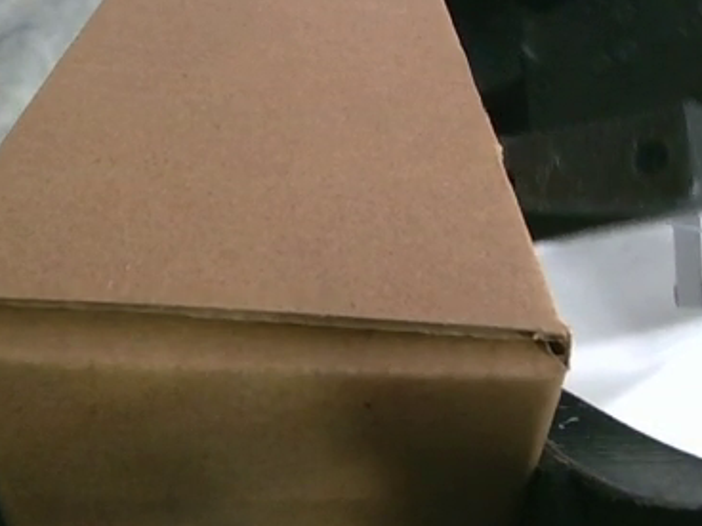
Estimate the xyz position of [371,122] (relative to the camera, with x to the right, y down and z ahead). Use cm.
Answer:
(0.2, -1.7, 9.2)

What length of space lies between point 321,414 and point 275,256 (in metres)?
0.01

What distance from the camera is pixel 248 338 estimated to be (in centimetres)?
6.7

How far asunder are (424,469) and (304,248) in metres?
0.03

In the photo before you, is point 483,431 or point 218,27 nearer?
point 483,431

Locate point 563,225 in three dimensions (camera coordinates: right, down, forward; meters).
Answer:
(0.050, -0.009, 0.179)

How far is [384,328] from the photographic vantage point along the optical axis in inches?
2.64

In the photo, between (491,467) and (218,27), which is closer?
(491,467)

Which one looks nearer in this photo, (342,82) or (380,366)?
(380,366)

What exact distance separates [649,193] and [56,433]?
126 millimetres

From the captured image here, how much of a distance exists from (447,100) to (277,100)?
0.02 metres

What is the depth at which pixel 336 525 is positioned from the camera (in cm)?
7.8

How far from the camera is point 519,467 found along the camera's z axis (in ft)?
0.25

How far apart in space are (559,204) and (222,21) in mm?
87

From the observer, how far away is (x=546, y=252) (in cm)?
111.6

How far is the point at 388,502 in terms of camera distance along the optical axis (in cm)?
7.6

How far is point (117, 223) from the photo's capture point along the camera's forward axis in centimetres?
7.3

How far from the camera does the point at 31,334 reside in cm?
6.4

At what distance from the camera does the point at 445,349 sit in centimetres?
6.8

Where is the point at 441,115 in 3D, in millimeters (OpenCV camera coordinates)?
(11, -19, 95)

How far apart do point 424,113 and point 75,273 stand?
0.160 ft
